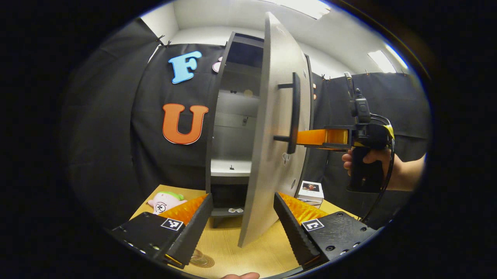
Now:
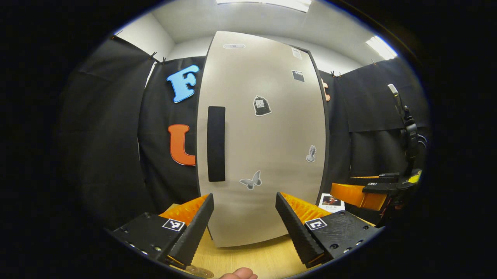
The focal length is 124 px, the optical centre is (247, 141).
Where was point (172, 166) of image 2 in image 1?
[162, 144]
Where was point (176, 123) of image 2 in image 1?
[171, 102]
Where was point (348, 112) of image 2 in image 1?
[330, 112]
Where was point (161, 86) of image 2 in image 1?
[162, 67]
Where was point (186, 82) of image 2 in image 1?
[188, 66]
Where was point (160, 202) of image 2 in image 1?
[146, 183]
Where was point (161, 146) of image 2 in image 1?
[153, 124]
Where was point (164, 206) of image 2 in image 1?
[150, 187]
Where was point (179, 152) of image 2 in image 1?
[172, 130]
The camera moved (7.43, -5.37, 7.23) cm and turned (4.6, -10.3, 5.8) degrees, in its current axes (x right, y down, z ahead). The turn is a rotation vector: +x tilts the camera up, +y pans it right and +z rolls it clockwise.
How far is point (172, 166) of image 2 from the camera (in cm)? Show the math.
Match in image 1: (162, 144)
Lens distortion: too large to triangulate
Depth by eye ≈ 71.1 cm
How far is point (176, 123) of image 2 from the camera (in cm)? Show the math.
Match in image 1: (171, 102)
Lens distortion: too large to triangulate
Depth by eye ≈ 73.1 cm
